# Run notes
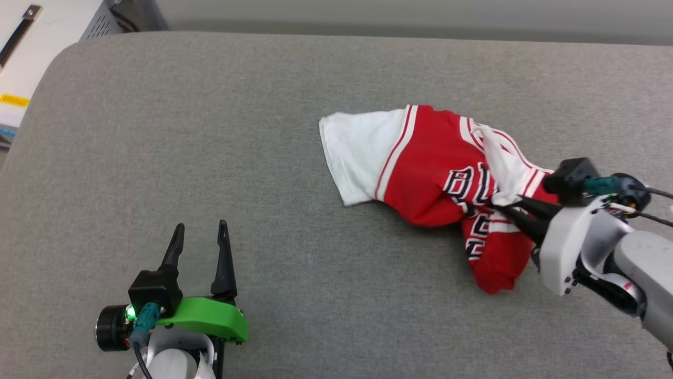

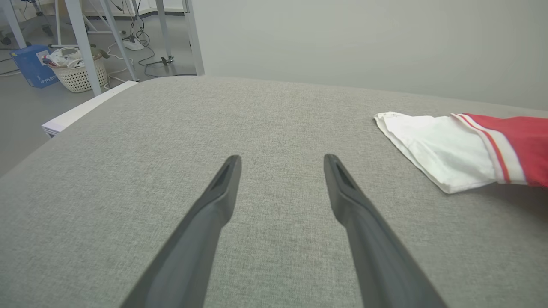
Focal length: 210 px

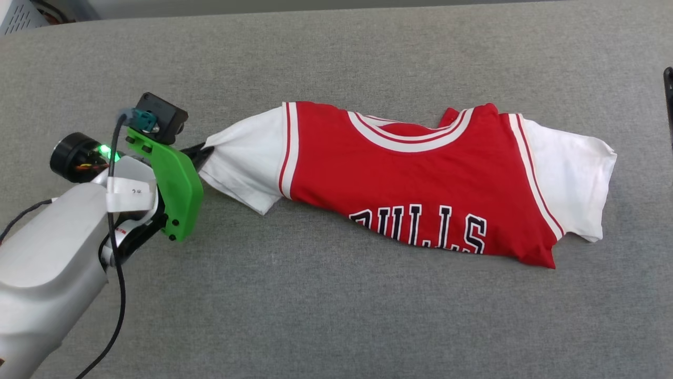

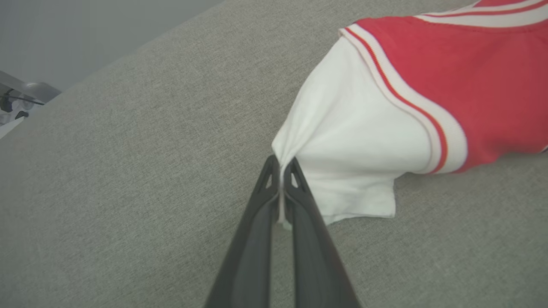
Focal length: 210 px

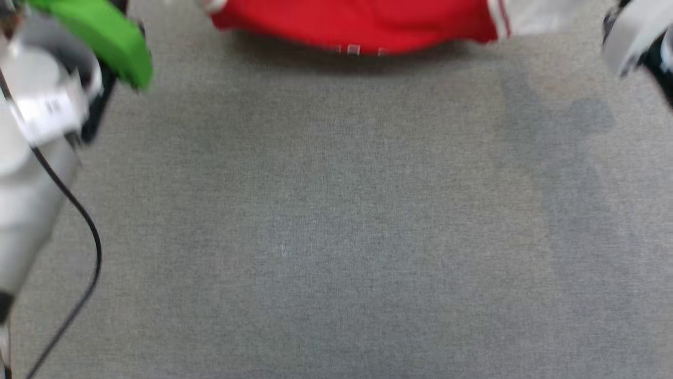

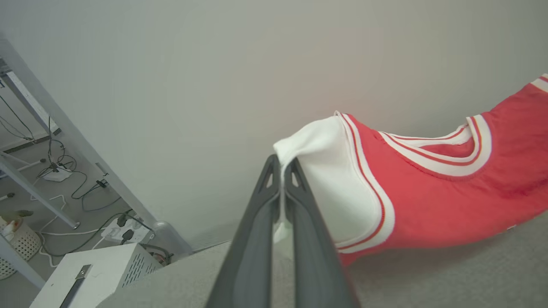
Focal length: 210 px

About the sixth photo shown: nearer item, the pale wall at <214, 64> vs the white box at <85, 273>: the pale wall
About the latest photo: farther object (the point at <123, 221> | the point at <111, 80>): the point at <123, 221>
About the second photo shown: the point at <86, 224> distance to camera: 16cm
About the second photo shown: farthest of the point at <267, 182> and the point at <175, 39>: the point at <175, 39>
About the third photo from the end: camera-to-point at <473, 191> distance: 15cm
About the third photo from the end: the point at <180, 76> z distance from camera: 21cm
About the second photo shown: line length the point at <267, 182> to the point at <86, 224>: 15cm
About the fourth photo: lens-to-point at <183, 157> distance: 18cm
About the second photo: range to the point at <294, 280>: 14cm
